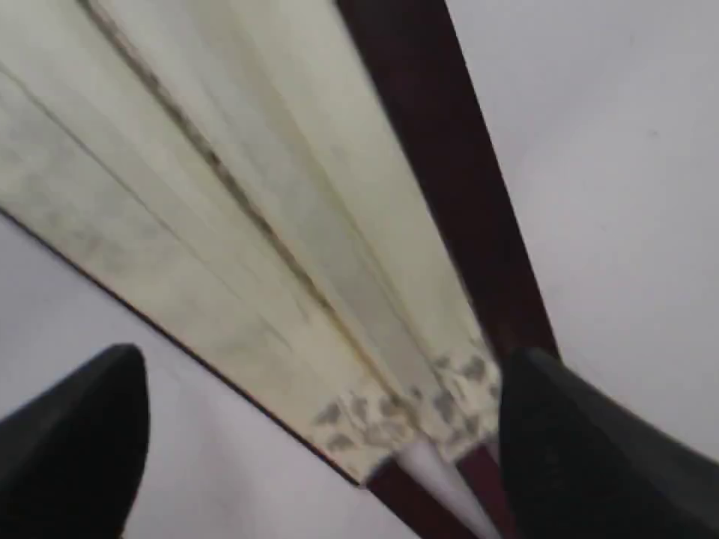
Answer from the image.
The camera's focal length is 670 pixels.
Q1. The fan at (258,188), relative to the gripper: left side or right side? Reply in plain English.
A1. That's left.

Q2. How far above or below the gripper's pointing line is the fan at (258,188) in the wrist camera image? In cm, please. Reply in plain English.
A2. Move 2.4 centimeters up.

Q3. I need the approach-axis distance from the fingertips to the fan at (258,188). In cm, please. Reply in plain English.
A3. Around 5.2 centimeters forward.

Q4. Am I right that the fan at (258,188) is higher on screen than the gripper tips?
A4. Yes.

